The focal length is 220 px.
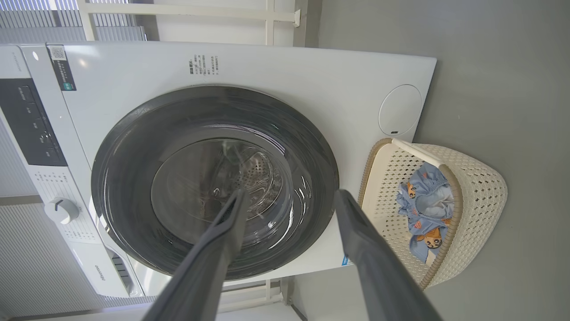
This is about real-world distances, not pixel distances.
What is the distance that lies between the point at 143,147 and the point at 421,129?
0.580 meters

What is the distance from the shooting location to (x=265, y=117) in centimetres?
37.8

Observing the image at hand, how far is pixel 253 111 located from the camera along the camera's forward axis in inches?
14.58

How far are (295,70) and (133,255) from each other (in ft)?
1.595

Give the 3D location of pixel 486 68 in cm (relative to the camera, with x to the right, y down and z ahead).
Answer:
(34.9, -15.6, 37.3)

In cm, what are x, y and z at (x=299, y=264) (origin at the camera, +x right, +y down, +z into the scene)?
(4.2, 29.3, 61.5)

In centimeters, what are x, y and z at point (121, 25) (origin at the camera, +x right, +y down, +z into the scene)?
(-75.3, -61.4, 99.9)

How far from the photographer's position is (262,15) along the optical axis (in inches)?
41.23

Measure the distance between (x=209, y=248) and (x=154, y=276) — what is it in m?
0.584

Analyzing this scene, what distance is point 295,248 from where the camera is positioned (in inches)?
21.05

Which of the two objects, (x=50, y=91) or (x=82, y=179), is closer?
(x=50, y=91)

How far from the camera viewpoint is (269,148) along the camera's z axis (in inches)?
17.01

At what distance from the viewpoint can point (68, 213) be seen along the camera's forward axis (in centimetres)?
41.7

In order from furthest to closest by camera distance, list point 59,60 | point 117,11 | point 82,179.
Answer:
point 117,11 > point 82,179 > point 59,60

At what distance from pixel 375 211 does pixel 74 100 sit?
2.101 feet

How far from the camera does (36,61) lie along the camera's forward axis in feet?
1.025

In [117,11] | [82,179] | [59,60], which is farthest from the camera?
[117,11]

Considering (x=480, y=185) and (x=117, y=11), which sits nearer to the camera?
(x=480, y=185)

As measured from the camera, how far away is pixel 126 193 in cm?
40.7

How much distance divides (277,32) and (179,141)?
972 millimetres

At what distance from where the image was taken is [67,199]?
41.8 centimetres

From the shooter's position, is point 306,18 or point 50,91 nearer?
point 50,91

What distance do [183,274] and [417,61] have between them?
1.703ft
